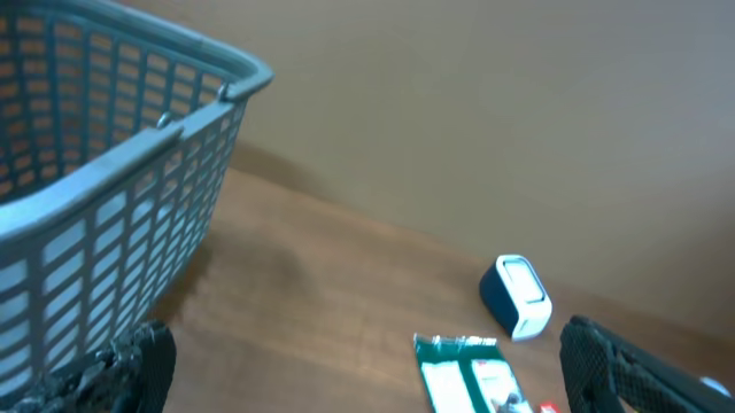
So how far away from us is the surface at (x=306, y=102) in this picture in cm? 68.7
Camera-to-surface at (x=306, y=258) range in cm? 61.2
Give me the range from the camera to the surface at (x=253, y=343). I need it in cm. 44.9
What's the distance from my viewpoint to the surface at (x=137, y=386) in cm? 7.9
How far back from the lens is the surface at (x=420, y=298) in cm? 62.8
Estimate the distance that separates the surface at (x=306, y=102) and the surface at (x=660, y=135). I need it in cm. 64.8
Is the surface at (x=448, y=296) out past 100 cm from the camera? no
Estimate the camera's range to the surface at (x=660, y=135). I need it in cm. 66.7
